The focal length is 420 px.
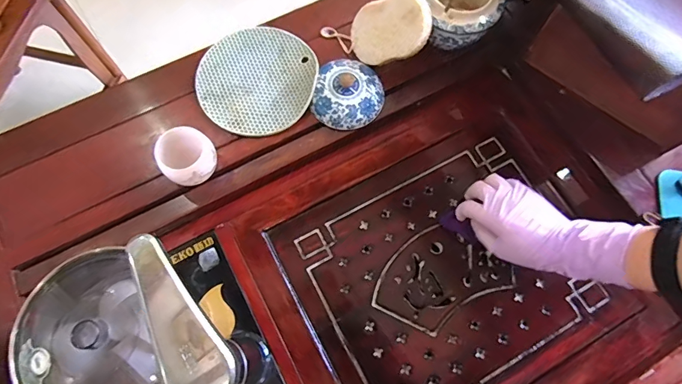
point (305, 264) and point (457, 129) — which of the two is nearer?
point (305, 264)

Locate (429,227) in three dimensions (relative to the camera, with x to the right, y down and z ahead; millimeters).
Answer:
(114, 46, 537)

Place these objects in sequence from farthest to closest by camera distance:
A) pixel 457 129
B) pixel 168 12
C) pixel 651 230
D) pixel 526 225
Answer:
pixel 168 12 > pixel 457 129 > pixel 526 225 > pixel 651 230

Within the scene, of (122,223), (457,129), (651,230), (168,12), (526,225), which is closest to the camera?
(651,230)

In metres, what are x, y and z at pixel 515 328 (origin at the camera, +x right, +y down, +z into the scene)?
(0.208, 0.163, 0.497)

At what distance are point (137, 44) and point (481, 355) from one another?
147.1cm

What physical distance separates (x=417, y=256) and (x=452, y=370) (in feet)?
0.448

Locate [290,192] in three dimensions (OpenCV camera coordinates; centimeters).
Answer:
(-6.5, 0.1, 54.0)

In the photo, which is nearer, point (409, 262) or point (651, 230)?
point (651, 230)

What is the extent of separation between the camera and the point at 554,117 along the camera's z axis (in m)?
0.581

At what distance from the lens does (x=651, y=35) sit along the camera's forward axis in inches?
17.26

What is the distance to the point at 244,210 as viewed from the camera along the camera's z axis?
0.532 metres

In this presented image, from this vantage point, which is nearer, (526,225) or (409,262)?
(526,225)

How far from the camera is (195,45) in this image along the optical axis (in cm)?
156.5

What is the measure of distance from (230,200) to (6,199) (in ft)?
0.863

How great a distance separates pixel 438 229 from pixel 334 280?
0.148 meters

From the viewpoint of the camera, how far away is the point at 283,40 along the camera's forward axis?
581 millimetres

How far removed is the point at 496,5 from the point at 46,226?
61.4 centimetres

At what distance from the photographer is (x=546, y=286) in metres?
0.512

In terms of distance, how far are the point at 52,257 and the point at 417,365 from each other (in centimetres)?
44.4

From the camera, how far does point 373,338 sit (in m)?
0.491

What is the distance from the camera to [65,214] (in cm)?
50.6

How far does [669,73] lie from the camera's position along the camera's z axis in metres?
0.413
